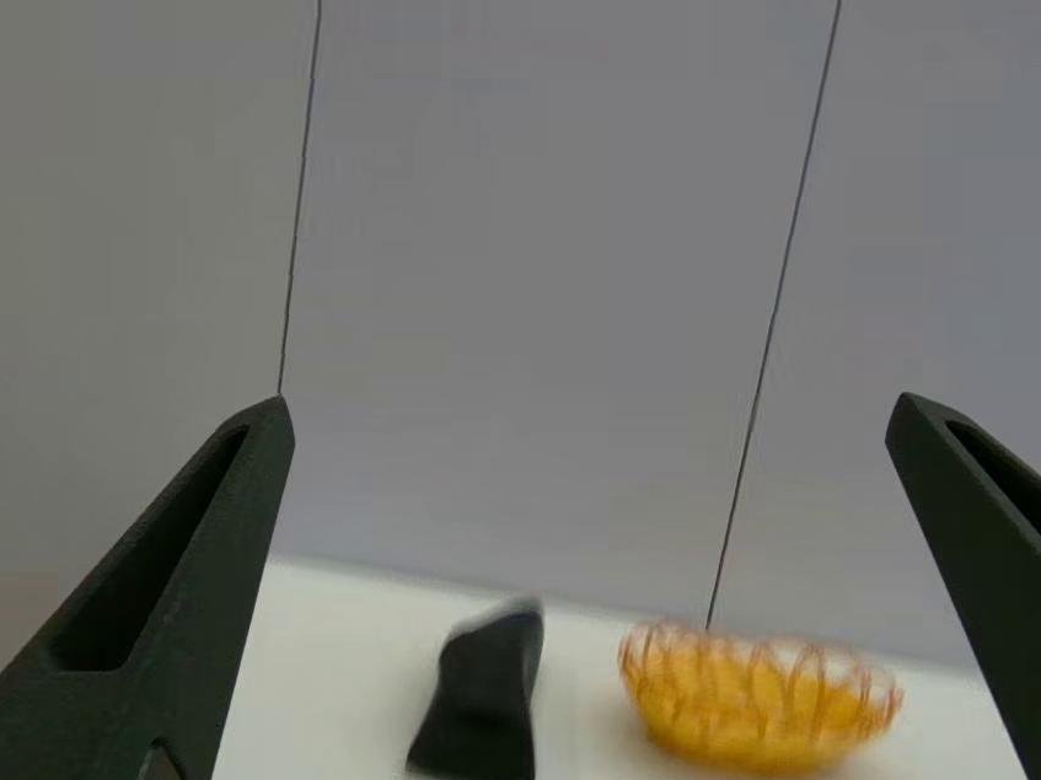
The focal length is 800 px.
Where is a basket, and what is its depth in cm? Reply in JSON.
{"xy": [758, 697], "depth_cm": 54.2}
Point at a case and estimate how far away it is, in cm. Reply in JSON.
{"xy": [484, 710], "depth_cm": 44.0}
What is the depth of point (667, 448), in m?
0.68
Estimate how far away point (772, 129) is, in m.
0.62
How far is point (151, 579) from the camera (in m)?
0.09
